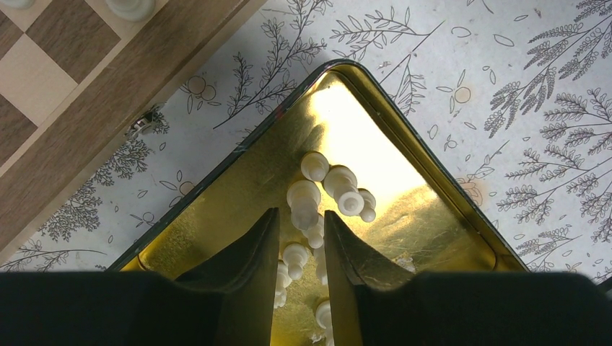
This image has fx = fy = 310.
From where this photo was taken, how far away is the surface at column 206, row 152 in inches? Answer: 7.1 inches.
From where this photo was taken, how far away is the surface at column 441, row 215 in inches? Answer: 7.5 inches.
From where this photo was taken, how far away is the surface at column 428, row 24 in inches? Answer: 6.5 inches.
From where this photo was taken, how far away is the surface at column 143, row 67 in inches? Answer: 5.7 inches.
From where this photo was taken, how far away is the surface at column 125, row 145 in inches? Answer: 7.0 inches.
